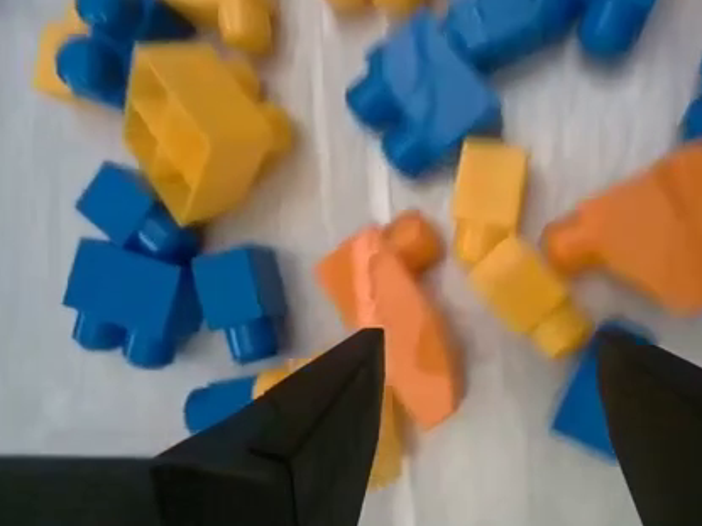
viewer distance to the surface at (653,63) (centimetres)	25.5
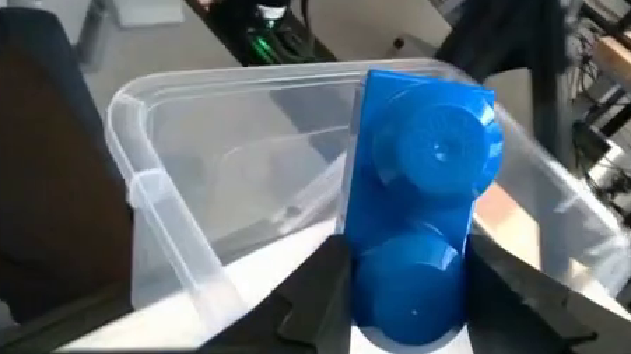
viewer distance to the surface at (392,223) (centimetres)	10.0
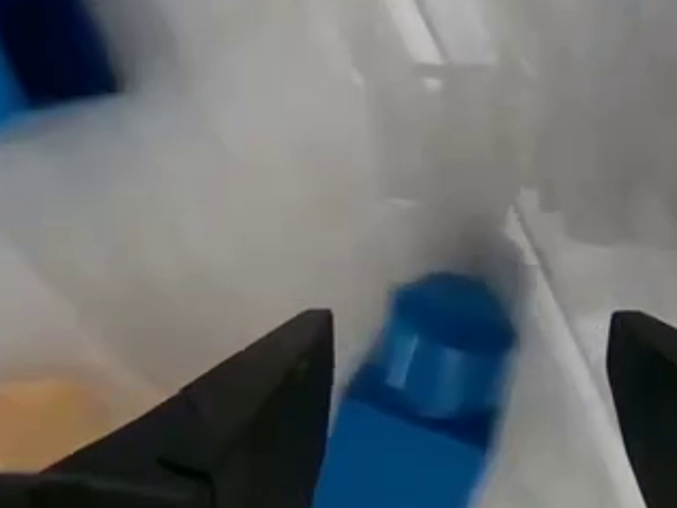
viewer distance to the surface at (566,54) (centimetres)	12.9
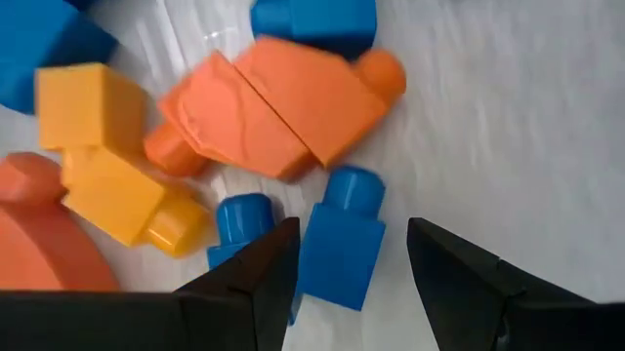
viewer distance to the surface at (537,32) (centimetres)	16.9
